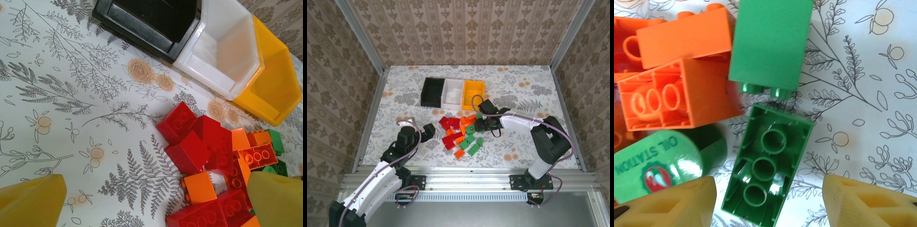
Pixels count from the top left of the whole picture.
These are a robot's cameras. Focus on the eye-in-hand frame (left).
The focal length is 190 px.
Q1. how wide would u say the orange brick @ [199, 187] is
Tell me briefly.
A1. For the orange brick @ [199, 187], the width is 0.029 metres.

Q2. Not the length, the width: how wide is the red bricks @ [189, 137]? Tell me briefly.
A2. Measured across, the red bricks @ [189, 137] comes to 0.048 metres.

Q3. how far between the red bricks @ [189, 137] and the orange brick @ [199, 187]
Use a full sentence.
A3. The vector from the red bricks @ [189, 137] to the orange brick @ [199, 187] has a length of 0.058 metres.

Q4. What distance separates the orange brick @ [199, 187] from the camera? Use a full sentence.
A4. The camera sees the orange brick @ [199, 187] at a depth of 0.211 metres.

